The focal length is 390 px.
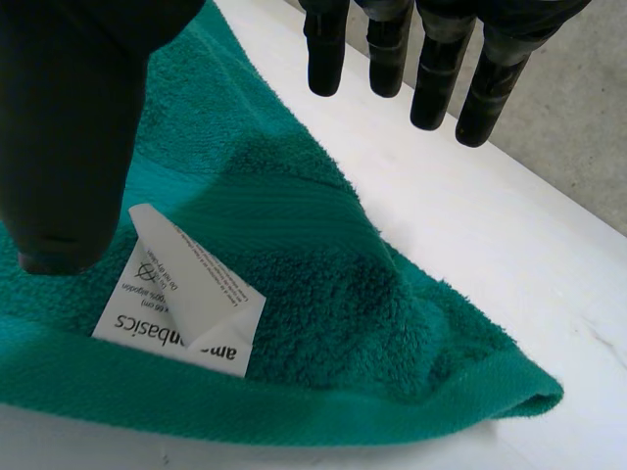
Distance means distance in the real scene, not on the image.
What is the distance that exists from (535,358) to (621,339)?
0.414ft

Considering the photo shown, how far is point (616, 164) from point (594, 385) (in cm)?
45.8

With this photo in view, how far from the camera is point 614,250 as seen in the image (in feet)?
1.572

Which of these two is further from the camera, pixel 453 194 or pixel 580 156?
pixel 580 156

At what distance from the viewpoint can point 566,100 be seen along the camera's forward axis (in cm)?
55.4

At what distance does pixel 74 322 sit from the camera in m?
0.124

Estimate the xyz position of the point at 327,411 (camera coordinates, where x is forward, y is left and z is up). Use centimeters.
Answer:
(14.0, -0.6, -6.5)

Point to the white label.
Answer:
[180, 314]

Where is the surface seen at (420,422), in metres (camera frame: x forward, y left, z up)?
(0.152, -0.044, -0.075)

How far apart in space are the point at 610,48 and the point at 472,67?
0.171 m

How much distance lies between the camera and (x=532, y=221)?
0.405 m

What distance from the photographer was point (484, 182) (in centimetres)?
43.2

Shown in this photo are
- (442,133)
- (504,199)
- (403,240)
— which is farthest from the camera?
(442,133)

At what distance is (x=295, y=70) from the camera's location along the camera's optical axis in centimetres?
41.3

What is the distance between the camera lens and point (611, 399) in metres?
0.229

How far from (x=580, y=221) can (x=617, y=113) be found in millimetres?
169

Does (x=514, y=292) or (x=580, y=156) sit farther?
(x=580, y=156)

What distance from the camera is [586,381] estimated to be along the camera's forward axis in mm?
231
